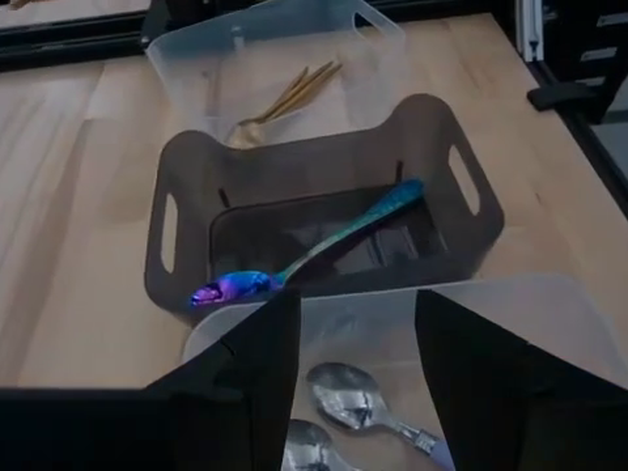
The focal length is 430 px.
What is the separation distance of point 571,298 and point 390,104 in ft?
0.906

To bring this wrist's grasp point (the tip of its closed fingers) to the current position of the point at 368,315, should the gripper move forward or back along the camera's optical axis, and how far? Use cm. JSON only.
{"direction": "forward", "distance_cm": 13.2}

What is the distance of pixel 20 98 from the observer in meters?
0.494

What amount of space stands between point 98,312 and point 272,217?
0.147m

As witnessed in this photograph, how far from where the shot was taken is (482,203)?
247mm

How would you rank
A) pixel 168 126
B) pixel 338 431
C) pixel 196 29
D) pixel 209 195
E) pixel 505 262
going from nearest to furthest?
1. pixel 338 431
2. pixel 505 262
3. pixel 209 195
4. pixel 168 126
5. pixel 196 29

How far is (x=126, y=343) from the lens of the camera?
0.296 m

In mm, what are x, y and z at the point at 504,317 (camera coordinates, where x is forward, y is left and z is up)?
(236, -108, -46)

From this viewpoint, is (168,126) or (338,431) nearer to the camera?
(338,431)

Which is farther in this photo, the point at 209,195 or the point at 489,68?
the point at 489,68

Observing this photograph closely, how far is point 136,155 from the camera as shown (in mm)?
414

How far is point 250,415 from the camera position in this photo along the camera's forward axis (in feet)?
0.190

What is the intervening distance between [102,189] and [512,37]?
460 mm

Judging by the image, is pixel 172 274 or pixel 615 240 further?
pixel 615 240

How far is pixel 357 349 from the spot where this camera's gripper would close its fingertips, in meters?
0.172

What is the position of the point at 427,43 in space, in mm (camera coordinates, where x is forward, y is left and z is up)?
(482, -130, 220)

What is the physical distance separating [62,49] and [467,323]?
601 mm

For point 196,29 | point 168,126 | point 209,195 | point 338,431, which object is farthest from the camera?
point 196,29

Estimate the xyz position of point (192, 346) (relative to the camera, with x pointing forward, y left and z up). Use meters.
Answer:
(0.204, 0.058, -0.053)

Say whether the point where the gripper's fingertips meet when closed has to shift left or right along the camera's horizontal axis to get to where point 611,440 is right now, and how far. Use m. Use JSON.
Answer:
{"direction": "right", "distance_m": 0.019}

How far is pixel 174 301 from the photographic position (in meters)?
0.236

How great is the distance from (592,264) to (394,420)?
181mm

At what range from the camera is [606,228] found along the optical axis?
1.019 ft

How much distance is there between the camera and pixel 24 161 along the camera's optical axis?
0.426 meters

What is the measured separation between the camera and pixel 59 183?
0.401 meters

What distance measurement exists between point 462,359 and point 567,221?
293mm

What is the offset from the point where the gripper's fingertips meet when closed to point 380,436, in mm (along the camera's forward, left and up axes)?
(132, -25, -96)
